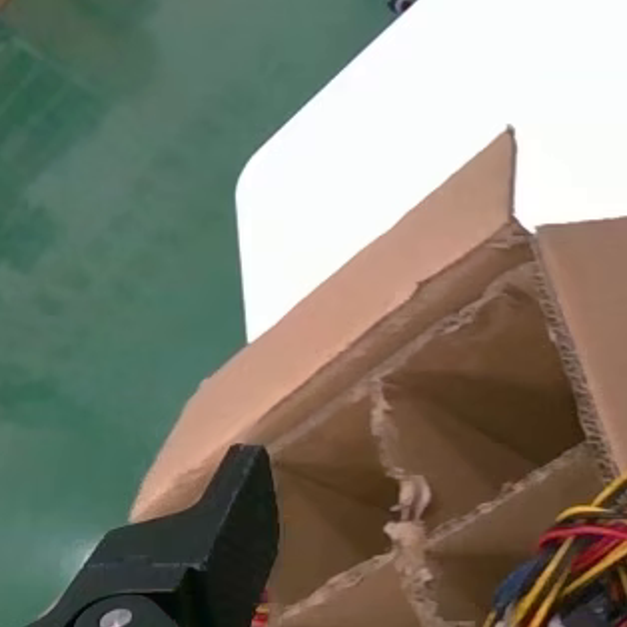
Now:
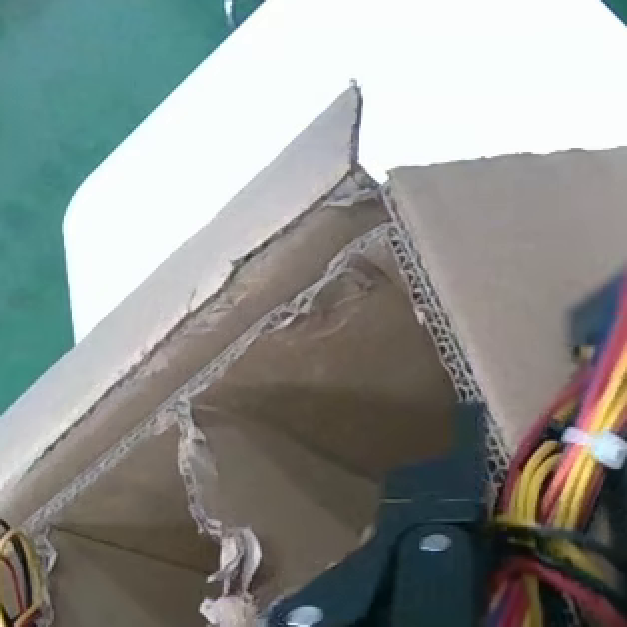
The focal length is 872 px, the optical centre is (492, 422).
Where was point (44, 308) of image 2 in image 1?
[189, 248]
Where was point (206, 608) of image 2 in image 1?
[390, 528]
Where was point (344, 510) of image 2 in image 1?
[484, 468]
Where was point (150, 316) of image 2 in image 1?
[350, 312]
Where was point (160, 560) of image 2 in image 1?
[342, 493]
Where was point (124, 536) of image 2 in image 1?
[320, 473]
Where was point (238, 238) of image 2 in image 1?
[420, 260]
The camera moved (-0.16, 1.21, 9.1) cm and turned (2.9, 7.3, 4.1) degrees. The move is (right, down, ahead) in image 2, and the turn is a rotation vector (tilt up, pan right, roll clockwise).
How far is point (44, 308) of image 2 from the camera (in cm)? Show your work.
Same point in image 1: (189, 248)
Lens distortion: small
Corrected for the turn = (189, 248) rotated by (-2.9, -7.3, -4.1) degrees = (50, 312)
Parallax in x = 50 − 44 = 6 px, too small to triangulate
Depth by eye ≈ 248.4 cm
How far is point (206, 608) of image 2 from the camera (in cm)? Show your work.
Same point in image 1: (390, 528)
Lens distortion: small
Corrected for the turn = (390, 528) rotated by (-2.9, -7.3, -4.1) degrees = (284, 587)
Parallax in x = 284 − 206 = 78 px
Pixels from centre = 284 − 492 = -208 px
Depth = (focal length × move right − pixels from centre × move ahead) / parallax = (872 × (-0.16) − (-208) × 9.1) / 78 = (-139.52 − (-1892.8)) / 78 = 1753.28 / 78 = 22.5 cm
